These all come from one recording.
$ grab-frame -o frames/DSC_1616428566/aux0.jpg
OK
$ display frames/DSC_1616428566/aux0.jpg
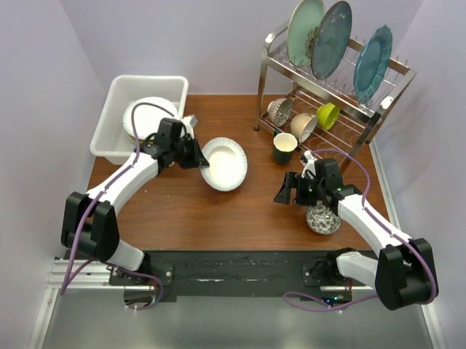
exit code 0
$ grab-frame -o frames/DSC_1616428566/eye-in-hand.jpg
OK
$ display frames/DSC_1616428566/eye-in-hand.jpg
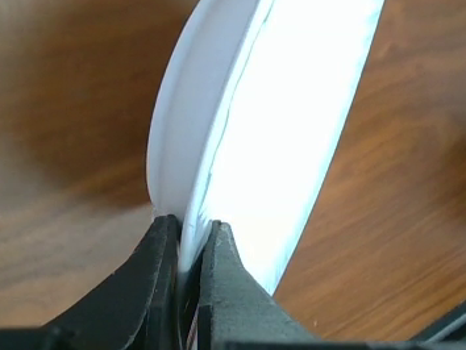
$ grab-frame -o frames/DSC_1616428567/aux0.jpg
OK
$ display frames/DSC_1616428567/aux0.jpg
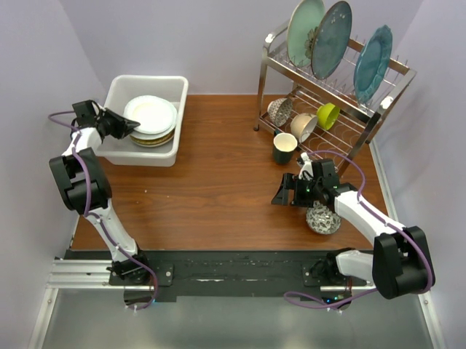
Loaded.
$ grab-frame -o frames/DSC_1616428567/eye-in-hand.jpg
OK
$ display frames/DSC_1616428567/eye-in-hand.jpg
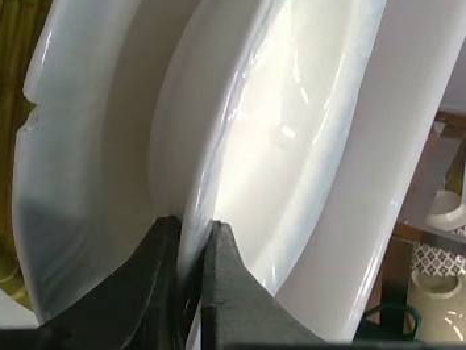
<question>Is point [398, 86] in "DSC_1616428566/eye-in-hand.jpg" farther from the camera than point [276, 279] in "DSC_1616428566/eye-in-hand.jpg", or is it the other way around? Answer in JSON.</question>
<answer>{"result": "point [398, 86] in \"DSC_1616428566/eye-in-hand.jpg\""}</answer>
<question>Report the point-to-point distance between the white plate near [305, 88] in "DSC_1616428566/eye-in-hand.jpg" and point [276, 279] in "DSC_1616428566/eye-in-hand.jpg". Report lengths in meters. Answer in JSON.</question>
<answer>{"result_m": 0.085}</answer>
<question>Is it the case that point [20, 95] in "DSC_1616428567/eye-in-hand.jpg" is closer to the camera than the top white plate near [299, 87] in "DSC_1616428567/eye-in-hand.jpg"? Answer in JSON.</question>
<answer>{"result": true}</answer>
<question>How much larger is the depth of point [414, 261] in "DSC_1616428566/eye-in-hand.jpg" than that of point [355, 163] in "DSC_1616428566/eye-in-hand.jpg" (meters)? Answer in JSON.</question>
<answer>{"result_m": 0.064}</answer>
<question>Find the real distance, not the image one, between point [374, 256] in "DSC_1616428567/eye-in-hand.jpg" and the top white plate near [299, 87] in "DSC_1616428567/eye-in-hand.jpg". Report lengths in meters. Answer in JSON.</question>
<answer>{"result_m": 0.103}</answer>
